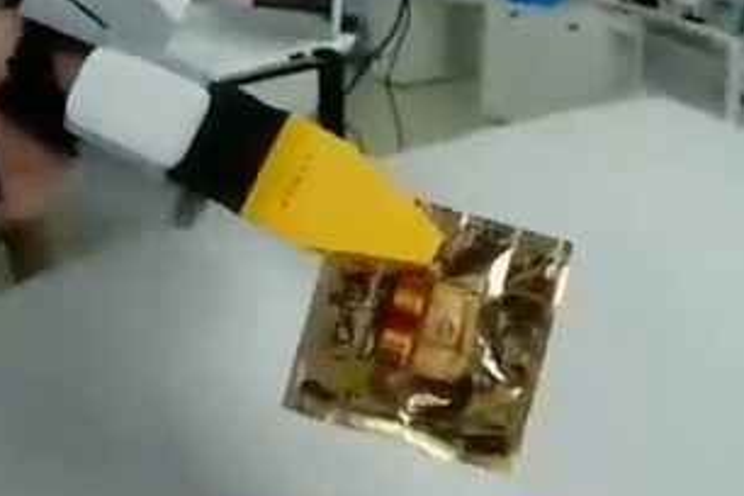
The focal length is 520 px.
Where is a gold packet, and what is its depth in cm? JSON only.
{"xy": [416, 356], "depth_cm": 13.3}
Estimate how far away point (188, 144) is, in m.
0.11
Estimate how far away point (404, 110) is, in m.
3.08
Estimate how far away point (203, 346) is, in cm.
30.5
